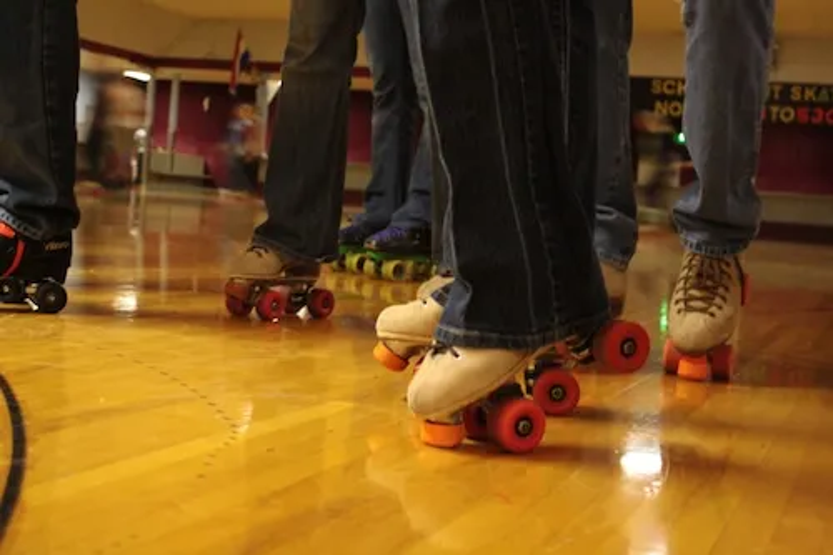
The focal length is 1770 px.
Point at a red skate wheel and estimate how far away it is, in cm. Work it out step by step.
Location: (517, 425)
Opposite edges: (488, 425), (545, 425)
Span in the image = 545 - 488 = 57 px
Real span ≈ 5.8 cm
Distance = focal length × real span / span in the image = 1770 × 5.8 / 57 = 180.1 cm
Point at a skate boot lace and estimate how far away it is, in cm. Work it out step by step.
Location: (703, 284)
Opposite edges: (687, 312), (717, 259)
Span in the image = √((717 - 687)² + (312 - 259)²) = 61 px
Real span ≈ 8.1 cm
Distance = focal length × real span / span in the image = 1770 × 8.1 / 61 = 235.0 cm
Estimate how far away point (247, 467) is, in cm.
169.2
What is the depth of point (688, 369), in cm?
231.1
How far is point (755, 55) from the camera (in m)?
2.324
